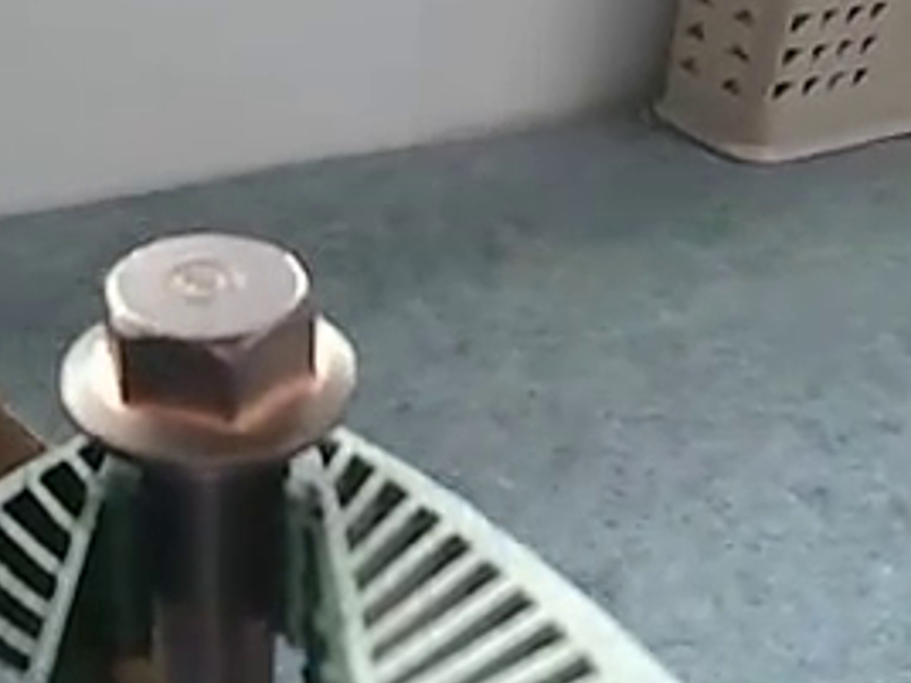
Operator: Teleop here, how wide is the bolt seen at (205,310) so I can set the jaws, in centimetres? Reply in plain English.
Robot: The bolt seen at (205,310) is approximately 1.6 cm in width.
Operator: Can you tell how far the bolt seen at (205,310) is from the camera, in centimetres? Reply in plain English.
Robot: The distance between the lens and the bolt seen at (205,310) is 11.4 cm.
